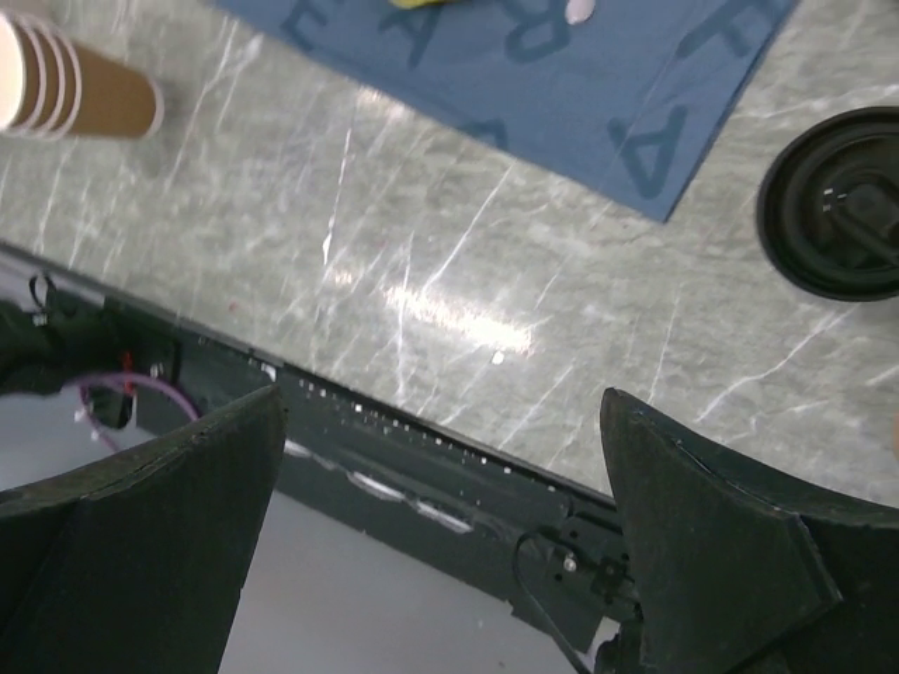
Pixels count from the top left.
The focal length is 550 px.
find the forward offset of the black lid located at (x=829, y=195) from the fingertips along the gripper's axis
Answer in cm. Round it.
About 13 cm along the axis.
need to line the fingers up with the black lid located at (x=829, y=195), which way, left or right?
It's right for the black lid located at (x=829, y=195).
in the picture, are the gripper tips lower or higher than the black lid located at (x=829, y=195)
The gripper tips are lower in the picture.
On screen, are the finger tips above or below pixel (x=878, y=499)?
In the photo, the finger tips are above pixel (x=878, y=499).
